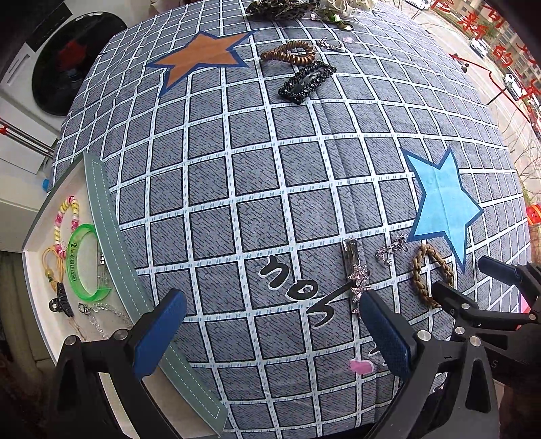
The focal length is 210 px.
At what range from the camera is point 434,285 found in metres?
0.132

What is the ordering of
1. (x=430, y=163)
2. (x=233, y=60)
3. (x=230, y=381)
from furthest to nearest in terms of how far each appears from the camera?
(x=233, y=60), (x=430, y=163), (x=230, y=381)

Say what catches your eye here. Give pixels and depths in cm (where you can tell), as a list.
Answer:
- green bangle (72, 266)
- black rhinestone clip (306, 82): 16.7 cm
- star clip (355, 270): 14.9 cm
- washing machine (64, 64)
- bead bracelet (66, 216)
- tray (101, 216): 13.6 cm

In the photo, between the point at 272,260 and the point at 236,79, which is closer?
the point at 272,260

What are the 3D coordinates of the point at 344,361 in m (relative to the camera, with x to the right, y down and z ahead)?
(0.059, 0.107, 0.140)

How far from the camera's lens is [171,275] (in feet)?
0.501

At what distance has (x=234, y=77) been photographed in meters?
0.178

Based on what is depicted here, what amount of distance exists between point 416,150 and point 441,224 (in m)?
0.078

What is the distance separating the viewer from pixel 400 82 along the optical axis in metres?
0.176

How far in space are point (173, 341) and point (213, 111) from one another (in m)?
0.213

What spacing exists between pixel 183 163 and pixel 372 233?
17.0 centimetres

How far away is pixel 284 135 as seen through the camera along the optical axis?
16.5cm

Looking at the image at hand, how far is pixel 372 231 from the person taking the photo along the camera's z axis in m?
0.154

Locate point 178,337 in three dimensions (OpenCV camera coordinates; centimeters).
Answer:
(-7.9, 9.0, 14.6)

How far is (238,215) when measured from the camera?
0.158 meters

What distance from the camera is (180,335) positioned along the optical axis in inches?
5.76

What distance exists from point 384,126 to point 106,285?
307mm

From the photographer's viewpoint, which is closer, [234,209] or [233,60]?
[234,209]
